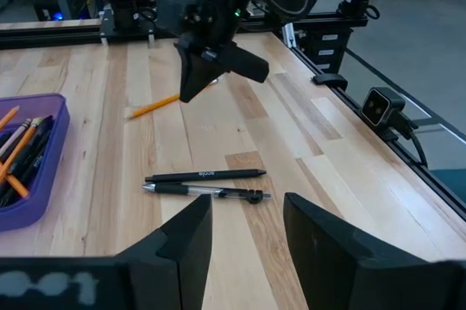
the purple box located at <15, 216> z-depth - 267 millimeters
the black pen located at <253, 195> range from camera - 314 millimeters
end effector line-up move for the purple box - left 214 millimeters / down 89 millimeters
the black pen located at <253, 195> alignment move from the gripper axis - right 20 millimeters / down 91 millimeters
